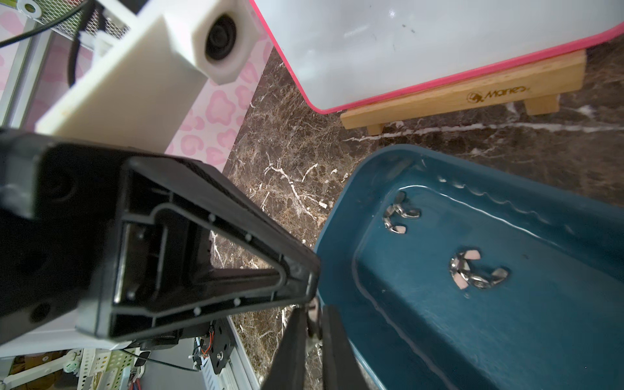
- For the next grasp on the whiteboard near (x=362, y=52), shift left or shift right?
- right
- How far to the left or right of where the gripper is pointing is the wooden stand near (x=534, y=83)?
- right: 155 mm
- What is the depth gap between the gripper fingertips and the whiteboard, along the approach direction only?
- ~192 mm
- Is the wooden stand higher or lower than the gripper's aim point in the wrist camera, and by what distance?
- up: 86 mm
